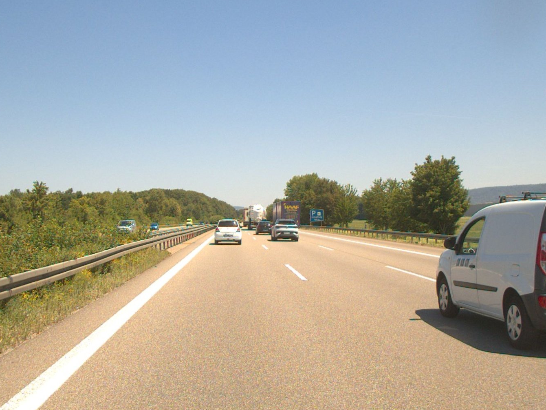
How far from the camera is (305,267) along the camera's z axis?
71.1ft

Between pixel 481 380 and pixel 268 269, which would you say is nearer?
pixel 481 380

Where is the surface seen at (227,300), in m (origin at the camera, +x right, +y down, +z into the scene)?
(-0.87, 1.75, 12.68)

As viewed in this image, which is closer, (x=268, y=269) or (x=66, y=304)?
(x=66, y=304)

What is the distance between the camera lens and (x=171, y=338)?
27.7ft

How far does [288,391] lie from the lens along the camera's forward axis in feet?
19.5

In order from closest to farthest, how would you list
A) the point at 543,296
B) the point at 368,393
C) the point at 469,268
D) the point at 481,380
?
the point at 368,393, the point at 481,380, the point at 543,296, the point at 469,268

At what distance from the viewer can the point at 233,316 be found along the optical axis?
10546 millimetres

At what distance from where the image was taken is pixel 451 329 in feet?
31.3

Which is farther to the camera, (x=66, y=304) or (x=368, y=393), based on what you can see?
(x=66, y=304)

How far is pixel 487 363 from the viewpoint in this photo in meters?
7.27

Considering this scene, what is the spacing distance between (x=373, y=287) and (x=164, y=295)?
502cm

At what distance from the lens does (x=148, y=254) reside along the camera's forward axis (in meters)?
23.8

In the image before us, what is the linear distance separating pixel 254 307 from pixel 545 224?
17.4 feet

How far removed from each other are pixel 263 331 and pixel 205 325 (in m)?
1.00

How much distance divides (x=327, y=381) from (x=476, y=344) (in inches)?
115

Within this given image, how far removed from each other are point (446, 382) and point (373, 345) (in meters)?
1.81

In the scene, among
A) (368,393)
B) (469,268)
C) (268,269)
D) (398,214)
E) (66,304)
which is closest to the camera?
(368,393)

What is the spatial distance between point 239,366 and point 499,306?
3.92m

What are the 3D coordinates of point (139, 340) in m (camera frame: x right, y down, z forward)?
(-1.71, 1.64, 8.32)

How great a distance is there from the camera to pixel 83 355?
760 centimetres

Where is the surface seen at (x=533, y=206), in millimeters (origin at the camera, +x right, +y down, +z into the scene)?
(3237, 15, 8294)

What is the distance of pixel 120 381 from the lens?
6.22 m
